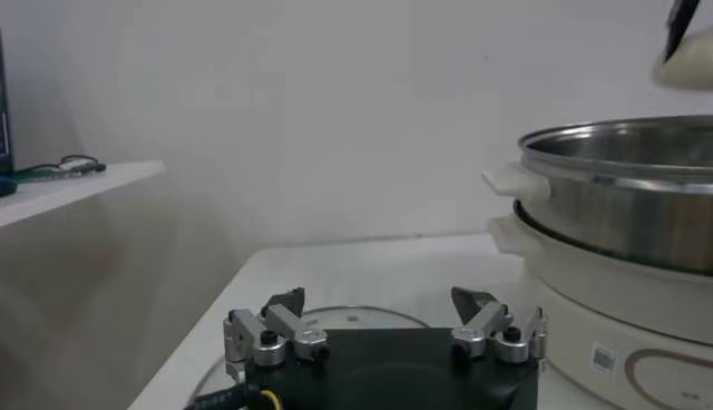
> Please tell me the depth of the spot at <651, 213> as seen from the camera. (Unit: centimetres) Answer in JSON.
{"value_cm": 24.8}
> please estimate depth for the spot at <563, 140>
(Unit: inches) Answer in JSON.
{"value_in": 17.0}
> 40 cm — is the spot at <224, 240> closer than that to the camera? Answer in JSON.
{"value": false}
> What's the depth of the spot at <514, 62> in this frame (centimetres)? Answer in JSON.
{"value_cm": 63.0}
